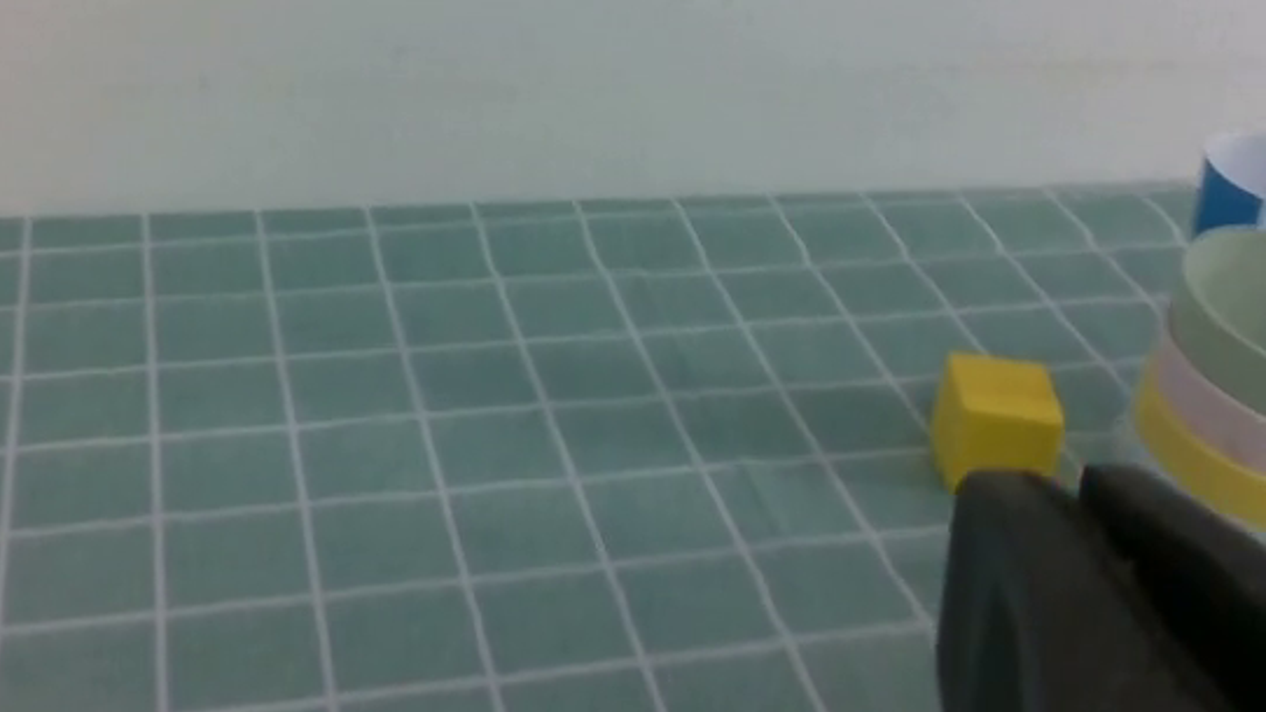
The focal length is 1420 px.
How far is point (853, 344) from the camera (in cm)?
60.4
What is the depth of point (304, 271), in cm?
61.4
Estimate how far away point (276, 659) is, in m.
0.43
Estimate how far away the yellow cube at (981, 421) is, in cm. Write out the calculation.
Actual size ≈ 5.0 cm
Opposite edges: (930, 421), (1063, 421)
Size in pixels = 1063 - 930 = 133 px
Distance from the camera = focal length · actual size / size in pixels = 1420 · 5.0 / 133 = 53.4 cm
